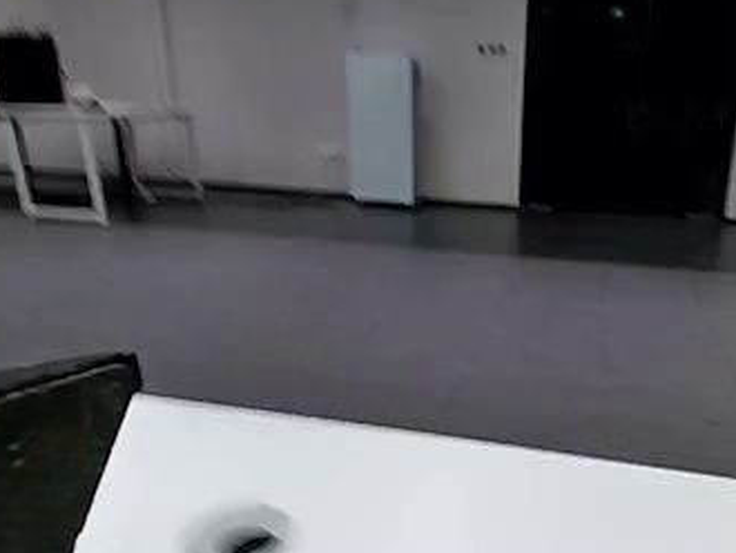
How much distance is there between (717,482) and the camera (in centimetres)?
38.4

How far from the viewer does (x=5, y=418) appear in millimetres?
76

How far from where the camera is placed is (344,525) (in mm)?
366

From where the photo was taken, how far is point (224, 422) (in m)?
0.49

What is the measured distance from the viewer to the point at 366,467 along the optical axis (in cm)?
42.1

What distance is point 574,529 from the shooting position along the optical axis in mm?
349

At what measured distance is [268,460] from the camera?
0.44 m

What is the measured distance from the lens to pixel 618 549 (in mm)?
330
